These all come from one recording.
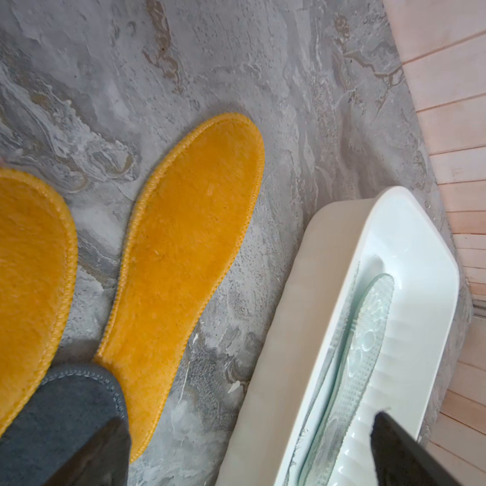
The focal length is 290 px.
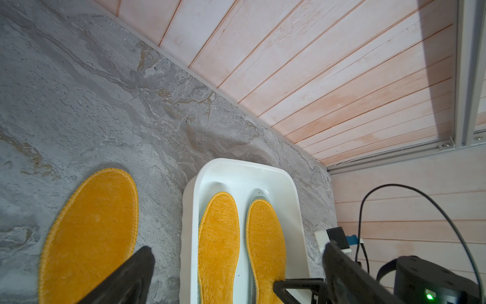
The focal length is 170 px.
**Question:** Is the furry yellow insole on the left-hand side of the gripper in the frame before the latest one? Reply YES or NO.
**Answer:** YES.

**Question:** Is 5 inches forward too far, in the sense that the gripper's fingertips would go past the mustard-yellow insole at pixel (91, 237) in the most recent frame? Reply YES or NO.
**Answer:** YES.

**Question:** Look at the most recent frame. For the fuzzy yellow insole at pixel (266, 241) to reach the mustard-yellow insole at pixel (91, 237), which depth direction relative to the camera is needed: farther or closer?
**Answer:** Closer.

